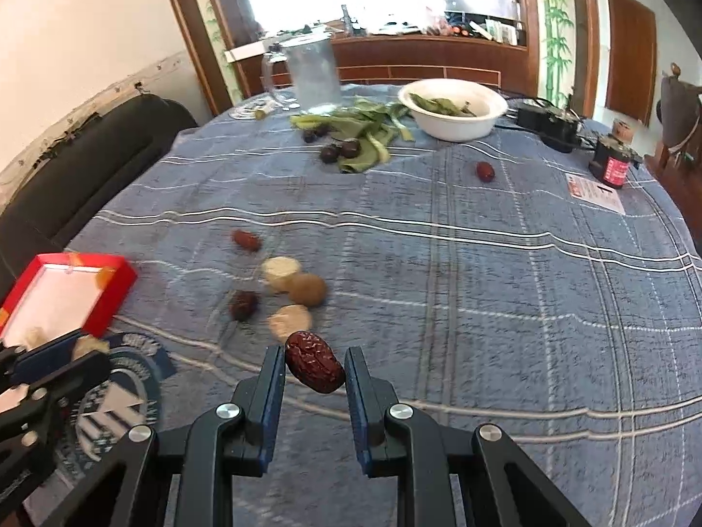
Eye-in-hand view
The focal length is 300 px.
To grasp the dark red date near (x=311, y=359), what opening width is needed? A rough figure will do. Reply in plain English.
The dark red date near (x=311, y=359): about 2 cm.
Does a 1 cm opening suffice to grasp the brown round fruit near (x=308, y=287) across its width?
no
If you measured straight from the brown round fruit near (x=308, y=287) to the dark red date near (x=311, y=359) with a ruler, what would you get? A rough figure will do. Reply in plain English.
My estimate is 10 cm.
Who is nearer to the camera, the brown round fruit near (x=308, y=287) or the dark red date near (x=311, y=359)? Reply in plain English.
The dark red date is closest.
